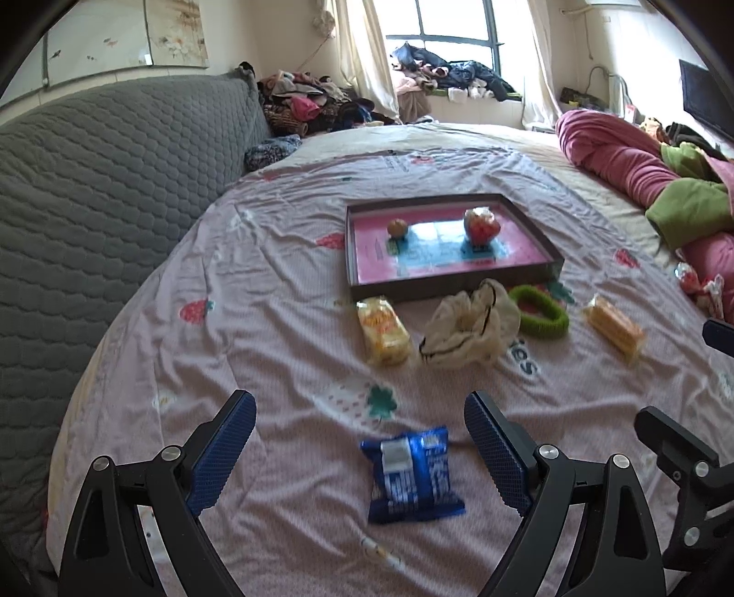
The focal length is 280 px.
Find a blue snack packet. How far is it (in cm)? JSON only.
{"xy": [411, 463], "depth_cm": 18.5}
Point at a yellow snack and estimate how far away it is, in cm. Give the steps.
Position in the image: (388, 340)
Edges: (364, 335), (403, 326)
Size in the image = √((403 − 364)² + (335 − 326)²) = 40 px
True size ≈ 4.0 cm
Depth = focal length × true size / size in the image = 280 × 4.0 / 40 = 28.0 cm
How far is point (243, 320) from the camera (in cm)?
34.5
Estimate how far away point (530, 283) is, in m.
0.335
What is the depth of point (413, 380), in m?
0.260
